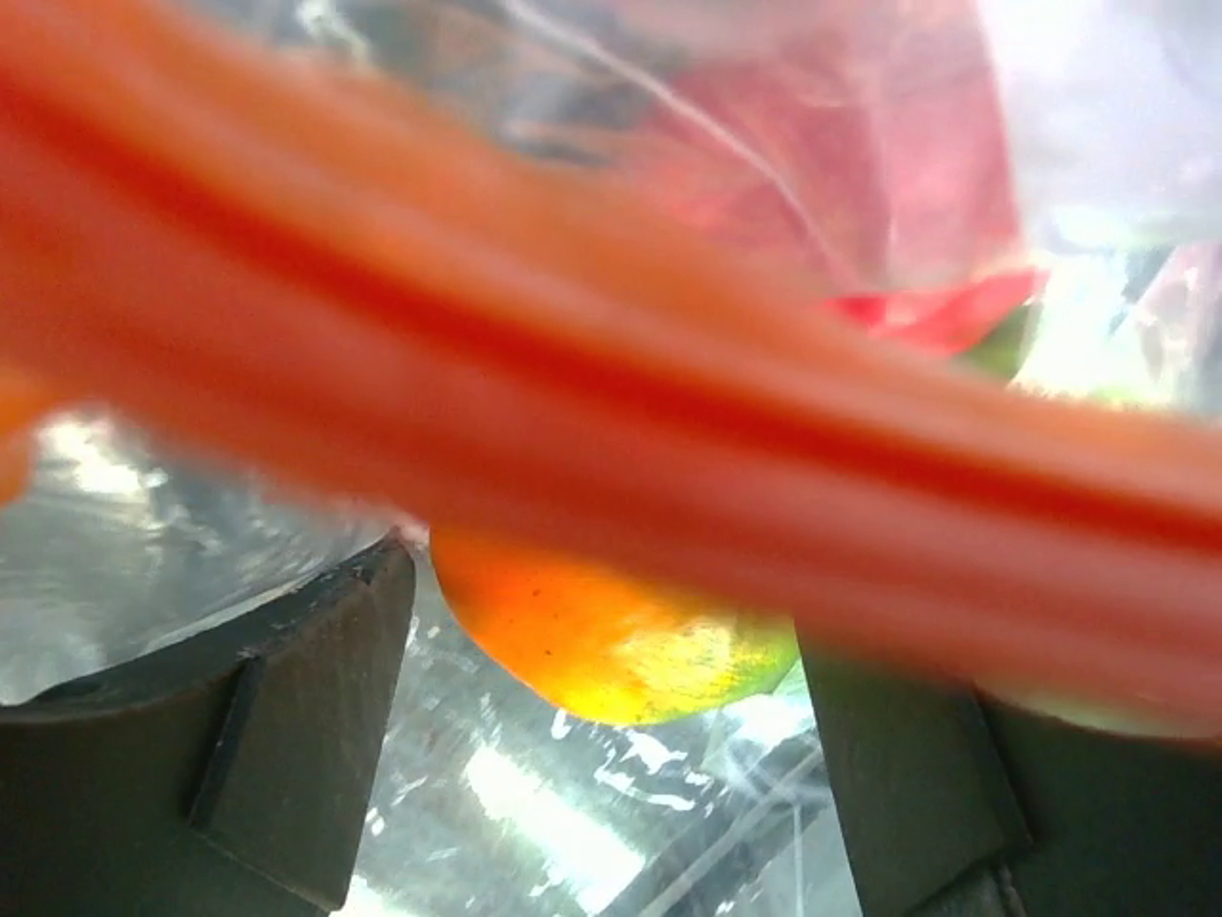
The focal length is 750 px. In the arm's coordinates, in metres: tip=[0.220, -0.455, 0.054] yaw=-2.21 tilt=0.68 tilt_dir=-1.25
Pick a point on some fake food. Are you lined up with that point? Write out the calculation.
Fake food: pixel (594, 652)
Where the gripper would land, going straight down: (604, 562)
Offset right in the image ≈ -0.009 m
Offset up in the image ≈ -0.010 m
Image right, in the arm's axes = (cos(yaw), sin(yaw)) = (cos(-2.21), sin(-2.21)) = (-0.597, -0.803)
Image up, in the arm's axes = (-sin(yaw), cos(yaw)) = (0.803, -0.597)
Move = offset right × image right + offset up × image up = -0.009 × (-0.597, -0.803) + (-0.010) × (0.803, -0.597) = (-0.003, 0.013) m
New position = tip + move = (0.220, -0.455) + (-0.003, 0.013) = (0.217, -0.442) m
Distance to move = √((-0.003)² + 0.013²) = 0.013 m
Lined up (within 0.02 m)? 0.013 < 0.02, so yes
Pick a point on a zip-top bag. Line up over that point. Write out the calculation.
Zip-top bag: pixel (174, 537)
Where the gripper would land, going straight down: (604, 562)
Offset right in the image ≈ -0.079 m
Offset up in the image ≈ 0.001 m
Image right, in the arm's axes = (cos(yaw), sin(yaw)) = (cos(-2.21), sin(-2.21)) = (-0.597, -0.803)
Image up, in the arm's axes = (-sin(yaw), cos(yaw)) = (0.803, -0.597)
Move = offset right × image right + offset up × image up = -0.079 × (-0.597, -0.803) + 0.001 × (0.803, -0.597) = (0.048, 0.063) m
New position = tip + move = (0.220, -0.455) + (0.048, 0.063) = (0.268, -0.392) m
Distance to move = √(0.048² + 0.063²) = 0.079 m
Lined up already (within 0.02 m)? 0.079 ≥ 0.02, so no
